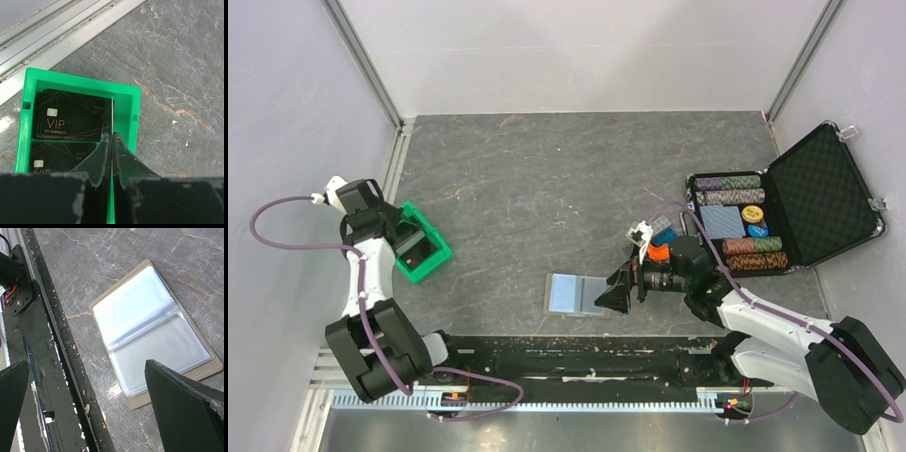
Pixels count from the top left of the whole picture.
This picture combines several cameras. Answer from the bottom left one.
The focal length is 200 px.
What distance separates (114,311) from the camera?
265 millimetres

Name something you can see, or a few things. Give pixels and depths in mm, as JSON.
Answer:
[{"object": "card holder", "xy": [152, 333], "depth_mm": 233}]

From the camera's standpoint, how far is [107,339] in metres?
0.26

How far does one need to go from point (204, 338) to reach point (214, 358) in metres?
0.02

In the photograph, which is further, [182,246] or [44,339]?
[44,339]

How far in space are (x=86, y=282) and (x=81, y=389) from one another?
6.62 inches

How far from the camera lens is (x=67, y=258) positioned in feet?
1.20

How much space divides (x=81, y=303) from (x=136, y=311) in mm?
108

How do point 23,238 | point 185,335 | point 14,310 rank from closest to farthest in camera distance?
point 185,335 < point 14,310 < point 23,238

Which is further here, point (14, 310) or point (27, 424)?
point (14, 310)

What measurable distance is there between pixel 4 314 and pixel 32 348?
0.471 ft

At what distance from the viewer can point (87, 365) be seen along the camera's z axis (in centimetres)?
27.8

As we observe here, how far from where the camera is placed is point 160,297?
0.24m

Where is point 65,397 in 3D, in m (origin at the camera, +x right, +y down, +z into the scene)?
(-0.068, 0.083, 0.283)

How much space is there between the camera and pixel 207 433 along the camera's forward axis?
77mm

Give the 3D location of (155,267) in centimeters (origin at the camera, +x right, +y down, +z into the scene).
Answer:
(5.4, -9.2, 26.5)

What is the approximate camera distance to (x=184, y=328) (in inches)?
8.57

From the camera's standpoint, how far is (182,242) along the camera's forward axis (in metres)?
0.25
